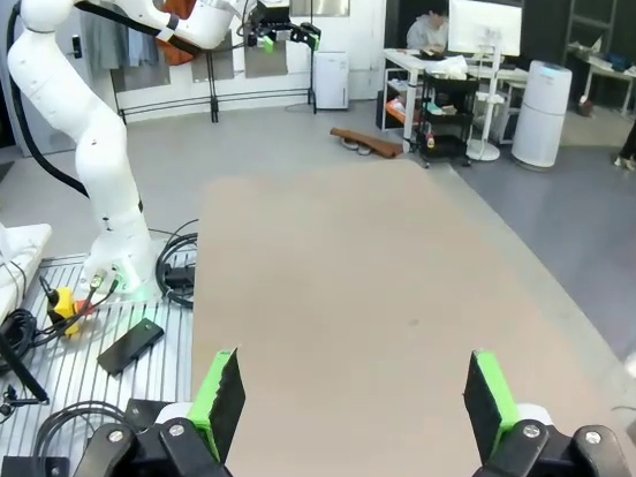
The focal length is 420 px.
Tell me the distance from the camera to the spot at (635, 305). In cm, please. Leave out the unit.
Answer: 181
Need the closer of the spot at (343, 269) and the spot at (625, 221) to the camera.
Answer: spot at (343, 269)
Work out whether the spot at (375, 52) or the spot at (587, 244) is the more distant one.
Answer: spot at (375, 52)
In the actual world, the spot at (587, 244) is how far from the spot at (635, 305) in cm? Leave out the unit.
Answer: 57
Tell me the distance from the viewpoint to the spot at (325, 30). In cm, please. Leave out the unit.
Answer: 384
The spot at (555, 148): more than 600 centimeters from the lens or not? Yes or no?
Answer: No
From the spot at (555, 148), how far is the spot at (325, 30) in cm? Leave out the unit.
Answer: 246
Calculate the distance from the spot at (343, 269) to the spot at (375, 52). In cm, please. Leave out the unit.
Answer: 388
